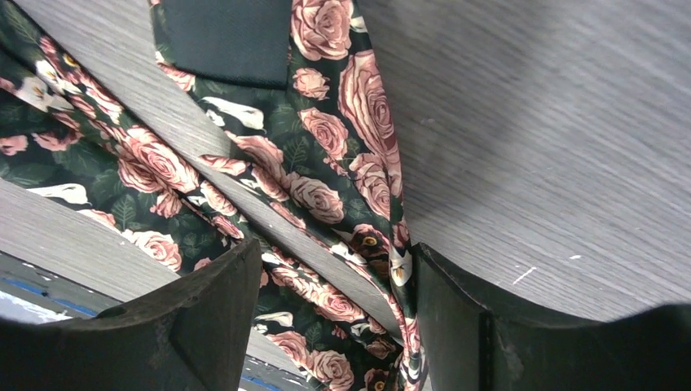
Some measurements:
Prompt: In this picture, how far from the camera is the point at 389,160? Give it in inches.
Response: Estimated at 4.9 in.

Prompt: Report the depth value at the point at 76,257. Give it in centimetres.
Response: Maybe 29.2 cm.

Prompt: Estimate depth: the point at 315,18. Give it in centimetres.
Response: About 10.3 cm.

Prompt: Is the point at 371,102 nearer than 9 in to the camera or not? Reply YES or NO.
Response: YES

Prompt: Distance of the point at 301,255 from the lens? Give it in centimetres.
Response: It's about 20.7 cm away.

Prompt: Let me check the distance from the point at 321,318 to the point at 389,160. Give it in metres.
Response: It comes to 0.145 m.

